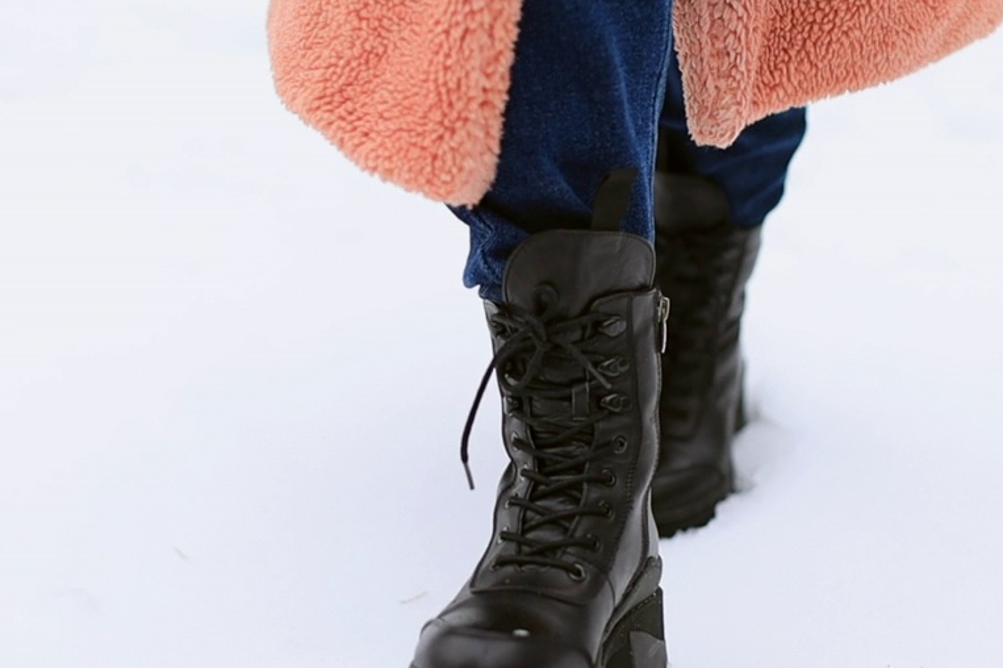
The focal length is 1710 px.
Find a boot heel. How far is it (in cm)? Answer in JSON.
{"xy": [638, 654], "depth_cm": 96.0}
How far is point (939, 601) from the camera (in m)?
1.07
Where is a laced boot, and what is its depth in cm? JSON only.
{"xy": [555, 521], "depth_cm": 94.8}
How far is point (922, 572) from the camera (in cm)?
109.7
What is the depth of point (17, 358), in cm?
130.9
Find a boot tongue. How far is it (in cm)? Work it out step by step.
Pixel: (575, 270)
Edges: (501, 284), (652, 257)
Span in pixels = √((652 − 501)² + (284 − 257)²) = 153 px
Physical span ≈ 8.2 cm
Distance = focal length × physical span ÷ span in pixels = 1710 × 8.2 ÷ 153 = 91.6 cm
